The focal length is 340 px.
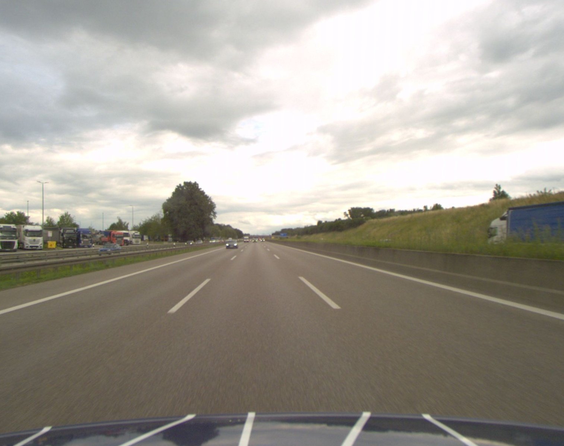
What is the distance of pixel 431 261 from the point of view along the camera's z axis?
12286mm

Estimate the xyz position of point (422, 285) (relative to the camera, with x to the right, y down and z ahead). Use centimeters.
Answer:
(445, 202, 1130)

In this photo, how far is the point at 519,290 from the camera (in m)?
8.25

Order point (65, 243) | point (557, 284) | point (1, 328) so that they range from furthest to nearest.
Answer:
point (65, 243) → point (557, 284) → point (1, 328)

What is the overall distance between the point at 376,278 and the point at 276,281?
386cm

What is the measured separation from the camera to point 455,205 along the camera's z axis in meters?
82.8

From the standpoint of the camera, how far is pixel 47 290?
37.0 ft

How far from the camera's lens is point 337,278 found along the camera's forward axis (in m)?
13.3

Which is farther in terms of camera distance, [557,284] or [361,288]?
[361,288]

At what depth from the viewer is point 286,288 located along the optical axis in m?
10.9

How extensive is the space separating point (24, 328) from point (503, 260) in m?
11.5

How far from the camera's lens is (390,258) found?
15.8 metres

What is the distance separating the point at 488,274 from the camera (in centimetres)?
933

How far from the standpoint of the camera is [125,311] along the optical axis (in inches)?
304

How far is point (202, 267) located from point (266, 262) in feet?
16.0

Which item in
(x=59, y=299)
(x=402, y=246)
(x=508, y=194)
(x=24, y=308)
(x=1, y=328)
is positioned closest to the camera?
(x=1, y=328)

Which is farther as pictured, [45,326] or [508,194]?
[508,194]

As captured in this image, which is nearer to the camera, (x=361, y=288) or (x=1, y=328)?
(x=1, y=328)

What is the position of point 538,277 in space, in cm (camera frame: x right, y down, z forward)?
(546, 119, 780)

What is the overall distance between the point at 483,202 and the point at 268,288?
2916 inches

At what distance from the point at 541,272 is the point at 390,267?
787 centimetres

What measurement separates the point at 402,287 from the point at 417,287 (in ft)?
1.43

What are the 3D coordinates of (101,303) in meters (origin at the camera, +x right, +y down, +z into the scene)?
(-4.93, 2.18, 8.72)
